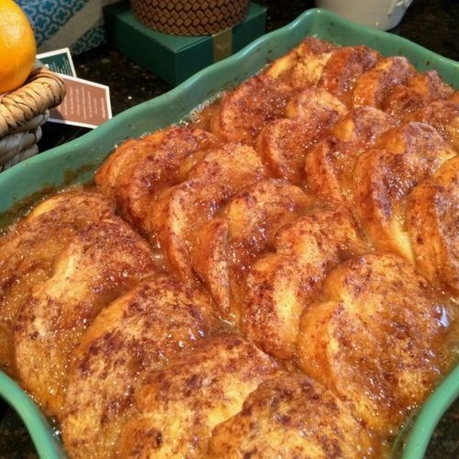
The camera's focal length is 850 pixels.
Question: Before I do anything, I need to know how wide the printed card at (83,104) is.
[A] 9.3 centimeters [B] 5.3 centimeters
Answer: B

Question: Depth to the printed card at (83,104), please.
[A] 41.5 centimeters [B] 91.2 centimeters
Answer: B

